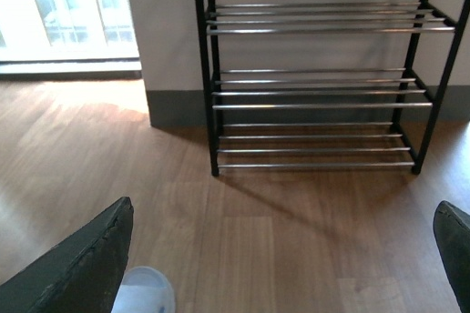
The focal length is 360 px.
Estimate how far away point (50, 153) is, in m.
0.95
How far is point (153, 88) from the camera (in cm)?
100.9
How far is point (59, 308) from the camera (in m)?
0.07
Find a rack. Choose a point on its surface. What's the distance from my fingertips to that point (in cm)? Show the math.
Where the fingertips would meet: pixel (282, 210), depth ≈ 10.0 cm
Rack: pixel (250, 136), depth ≈ 103.7 cm
Forward = object depth − fingertip depth = 103.7 − 10.0 = 93.7 cm
Right of the fingertips ≈ -1.8 cm
Down from the fingertips ≈ -0.3 cm
Distance = √(forward² + right² + down²) = √(93.7² + (-1.8)² + (-0.3)²) = 93.7 cm
